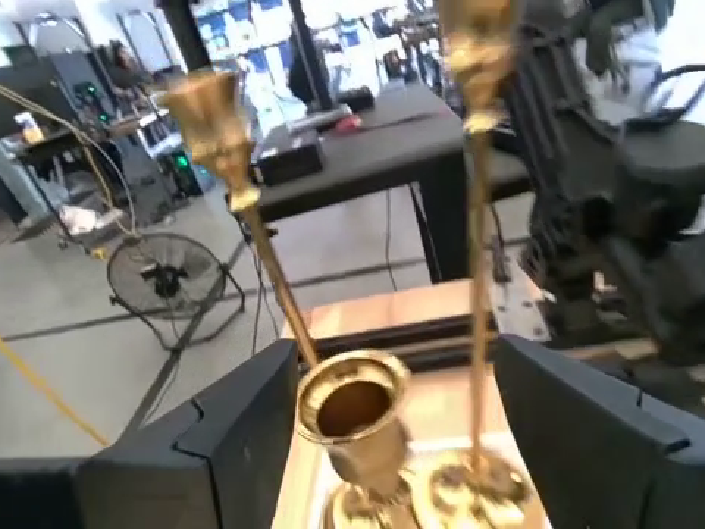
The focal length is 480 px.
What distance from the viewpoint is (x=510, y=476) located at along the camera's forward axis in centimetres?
25.2

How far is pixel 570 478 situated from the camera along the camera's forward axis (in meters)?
0.076

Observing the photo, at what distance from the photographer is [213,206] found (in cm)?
409.4

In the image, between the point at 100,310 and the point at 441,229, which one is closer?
the point at 441,229

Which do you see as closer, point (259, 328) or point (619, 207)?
point (619, 207)

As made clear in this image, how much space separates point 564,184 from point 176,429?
1.313 ft

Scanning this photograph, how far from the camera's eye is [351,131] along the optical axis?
40.77 inches

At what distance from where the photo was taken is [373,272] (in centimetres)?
250.4

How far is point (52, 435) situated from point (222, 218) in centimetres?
210.0

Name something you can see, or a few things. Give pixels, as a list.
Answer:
- short shiny gold metal holder [353,416]

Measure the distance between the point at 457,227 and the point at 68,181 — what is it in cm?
423.9

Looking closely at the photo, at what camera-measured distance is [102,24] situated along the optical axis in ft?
14.688

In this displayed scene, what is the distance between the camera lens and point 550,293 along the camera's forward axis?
1.732ft

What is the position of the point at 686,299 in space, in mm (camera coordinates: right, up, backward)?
(197, -20, -279)

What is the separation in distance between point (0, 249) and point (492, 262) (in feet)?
18.467

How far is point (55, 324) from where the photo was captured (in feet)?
9.734

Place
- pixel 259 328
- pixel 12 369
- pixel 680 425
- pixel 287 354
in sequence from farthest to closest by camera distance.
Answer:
1. pixel 12 369
2. pixel 259 328
3. pixel 287 354
4. pixel 680 425

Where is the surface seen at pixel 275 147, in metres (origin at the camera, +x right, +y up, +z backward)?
(-0.143, 0.215, -0.879)
